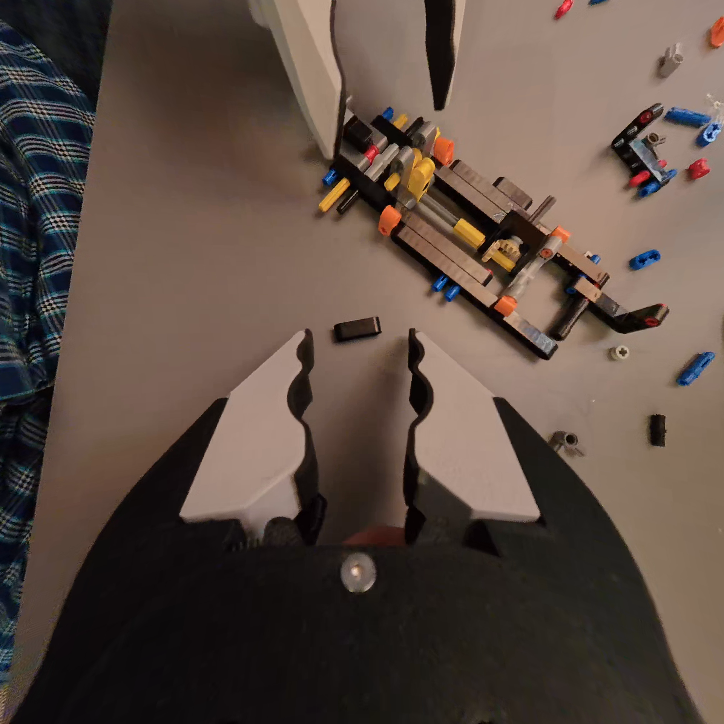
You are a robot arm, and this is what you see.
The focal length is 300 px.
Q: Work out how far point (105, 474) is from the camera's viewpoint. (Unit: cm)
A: Approximately 14.0 cm.
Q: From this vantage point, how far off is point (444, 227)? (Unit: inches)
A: Its depth is about 6.6 in.
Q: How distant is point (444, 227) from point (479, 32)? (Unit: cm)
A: Around 13.2 cm.
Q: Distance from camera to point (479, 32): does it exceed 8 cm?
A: yep
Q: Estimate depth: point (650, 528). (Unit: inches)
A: I'd say 6.0 in.
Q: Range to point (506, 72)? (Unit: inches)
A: It's roughly 7.3 in from the lens.
